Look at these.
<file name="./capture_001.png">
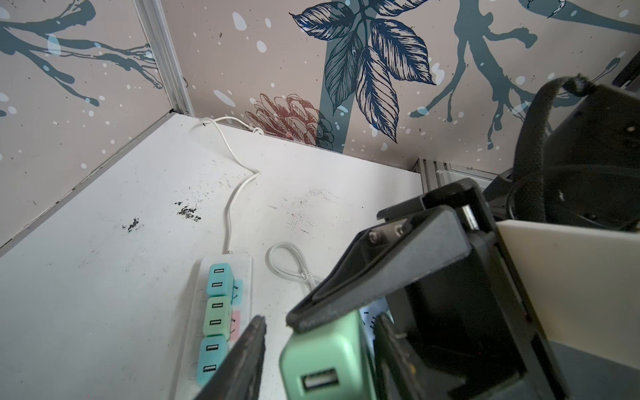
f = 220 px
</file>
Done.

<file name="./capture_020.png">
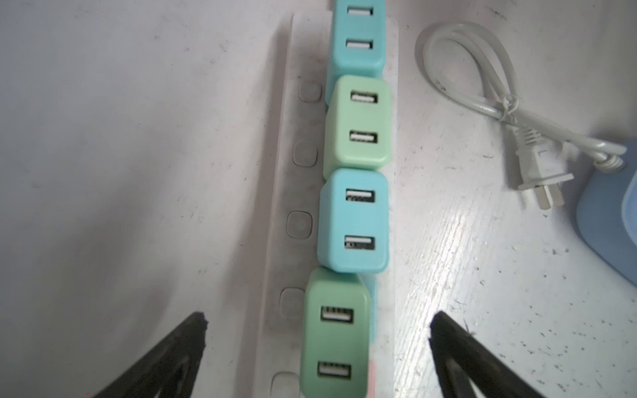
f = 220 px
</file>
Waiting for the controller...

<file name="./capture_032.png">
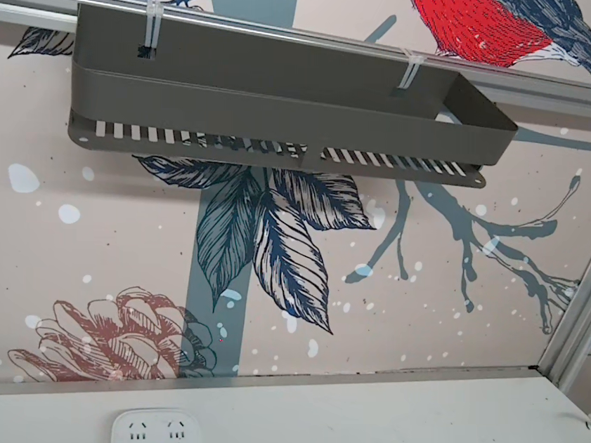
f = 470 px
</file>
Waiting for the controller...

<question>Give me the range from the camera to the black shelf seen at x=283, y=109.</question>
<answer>376 millimetres</answer>
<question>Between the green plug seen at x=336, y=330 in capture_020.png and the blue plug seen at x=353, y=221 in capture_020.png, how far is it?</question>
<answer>39 millimetres</answer>
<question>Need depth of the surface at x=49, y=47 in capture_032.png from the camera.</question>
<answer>445 millimetres</answer>
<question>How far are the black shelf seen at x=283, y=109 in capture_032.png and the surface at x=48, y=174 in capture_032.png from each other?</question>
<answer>288 millimetres</answer>
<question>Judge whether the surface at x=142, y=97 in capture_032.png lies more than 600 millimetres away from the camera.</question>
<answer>No</answer>
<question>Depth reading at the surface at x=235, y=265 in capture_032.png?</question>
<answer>622 millimetres</answer>
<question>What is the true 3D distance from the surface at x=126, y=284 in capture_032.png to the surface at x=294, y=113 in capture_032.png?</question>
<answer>326 millimetres</answer>
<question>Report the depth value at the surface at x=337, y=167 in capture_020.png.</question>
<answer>99 millimetres</answer>
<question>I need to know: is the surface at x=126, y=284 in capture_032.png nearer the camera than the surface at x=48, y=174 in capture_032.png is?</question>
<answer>No</answer>
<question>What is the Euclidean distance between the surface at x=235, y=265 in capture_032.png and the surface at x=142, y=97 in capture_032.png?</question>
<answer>322 millimetres</answer>
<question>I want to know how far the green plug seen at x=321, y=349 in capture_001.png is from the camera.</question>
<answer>72 millimetres</answer>
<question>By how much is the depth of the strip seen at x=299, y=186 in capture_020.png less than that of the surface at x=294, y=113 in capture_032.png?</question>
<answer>242 millimetres</answer>
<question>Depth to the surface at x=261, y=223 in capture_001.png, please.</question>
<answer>447 millimetres</answer>
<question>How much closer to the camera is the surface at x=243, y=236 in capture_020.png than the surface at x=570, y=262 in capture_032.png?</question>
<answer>661 millimetres</answer>
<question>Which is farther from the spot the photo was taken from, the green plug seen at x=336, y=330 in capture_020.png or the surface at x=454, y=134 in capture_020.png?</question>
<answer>The surface at x=454, y=134 in capture_020.png</answer>
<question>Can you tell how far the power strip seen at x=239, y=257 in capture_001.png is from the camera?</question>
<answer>365 millimetres</answer>
